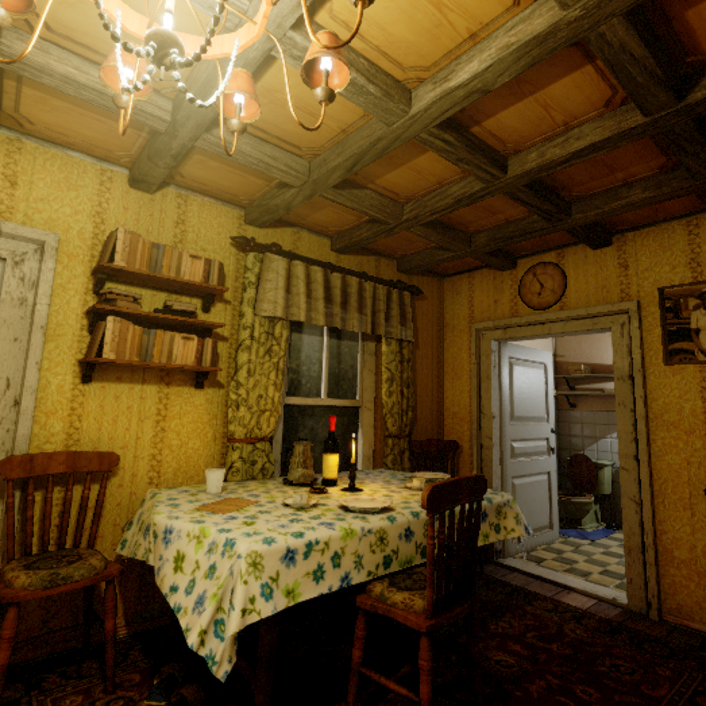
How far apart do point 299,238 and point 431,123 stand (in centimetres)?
181

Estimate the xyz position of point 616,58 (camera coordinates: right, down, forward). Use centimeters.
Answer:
(104, -117, 168)

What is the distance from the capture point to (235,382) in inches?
121

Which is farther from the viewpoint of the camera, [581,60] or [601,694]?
[601,694]

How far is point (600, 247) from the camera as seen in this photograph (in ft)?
12.0

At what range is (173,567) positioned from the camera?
189cm

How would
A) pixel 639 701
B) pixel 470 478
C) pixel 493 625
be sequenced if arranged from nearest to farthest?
pixel 470 478
pixel 639 701
pixel 493 625

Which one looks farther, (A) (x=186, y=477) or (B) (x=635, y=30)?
(A) (x=186, y=477)

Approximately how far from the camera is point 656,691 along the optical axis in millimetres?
2320

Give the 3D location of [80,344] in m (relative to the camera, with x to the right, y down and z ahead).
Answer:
(-1.64, -0.05, 2.59)

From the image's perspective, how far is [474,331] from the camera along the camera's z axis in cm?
449

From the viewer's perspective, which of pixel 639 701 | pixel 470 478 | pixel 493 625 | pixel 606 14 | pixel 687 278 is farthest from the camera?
pixel 687 278

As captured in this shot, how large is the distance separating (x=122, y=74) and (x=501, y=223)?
3.04 metres

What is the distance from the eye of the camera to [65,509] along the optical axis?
2.36 metres

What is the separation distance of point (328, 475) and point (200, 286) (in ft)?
5.01

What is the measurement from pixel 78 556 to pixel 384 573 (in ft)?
5.10

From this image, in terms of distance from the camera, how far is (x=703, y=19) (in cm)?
162

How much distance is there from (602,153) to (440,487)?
6.41 feet

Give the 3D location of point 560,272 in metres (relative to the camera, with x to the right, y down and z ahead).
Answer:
(1.88, -0.74, 3.90)

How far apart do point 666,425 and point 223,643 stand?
3.24m

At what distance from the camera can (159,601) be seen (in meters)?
2.80

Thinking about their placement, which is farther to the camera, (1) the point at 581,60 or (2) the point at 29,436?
(2) the point at 29,436

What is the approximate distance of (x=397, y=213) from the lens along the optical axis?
3.18 metres
